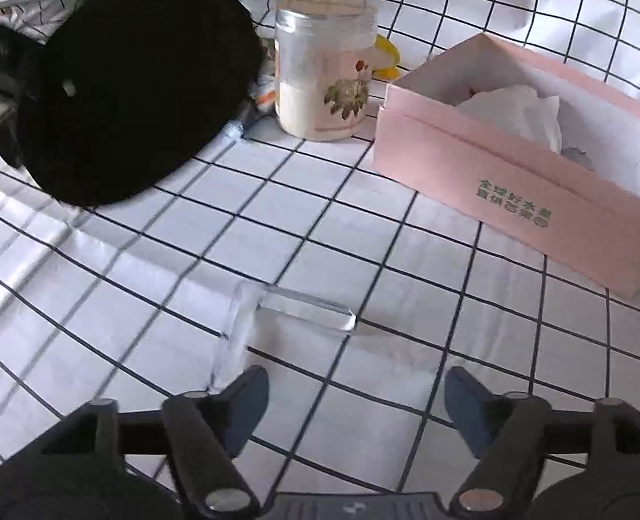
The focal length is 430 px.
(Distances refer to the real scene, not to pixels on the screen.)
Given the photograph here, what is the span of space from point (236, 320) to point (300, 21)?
0.19 metres

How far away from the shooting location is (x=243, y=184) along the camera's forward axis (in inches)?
11.16

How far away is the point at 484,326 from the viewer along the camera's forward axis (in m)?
0.21

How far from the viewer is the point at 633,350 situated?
7.93 inches

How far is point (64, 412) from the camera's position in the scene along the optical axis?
171mm

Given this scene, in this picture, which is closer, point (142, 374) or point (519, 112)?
point (142, 374)

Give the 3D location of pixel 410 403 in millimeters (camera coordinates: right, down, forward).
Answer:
(41, 65, 184)

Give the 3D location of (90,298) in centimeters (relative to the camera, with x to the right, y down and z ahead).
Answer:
(-13.0, 2.0, 21.8)

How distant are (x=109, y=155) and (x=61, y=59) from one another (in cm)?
5.1

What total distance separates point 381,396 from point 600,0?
420 millimetres

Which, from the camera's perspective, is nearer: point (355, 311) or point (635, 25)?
point (355, 311)

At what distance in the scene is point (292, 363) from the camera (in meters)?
0.20

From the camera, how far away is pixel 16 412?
0.549 feet

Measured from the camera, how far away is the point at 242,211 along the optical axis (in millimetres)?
265

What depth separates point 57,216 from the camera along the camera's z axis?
0.854 ft

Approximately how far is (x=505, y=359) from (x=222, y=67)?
20.4cm

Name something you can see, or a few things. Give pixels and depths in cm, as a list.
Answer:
- pink box (521, 184): 22.9 cm
- counter (290, 229): 25.6 cm

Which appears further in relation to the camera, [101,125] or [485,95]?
[485,95]
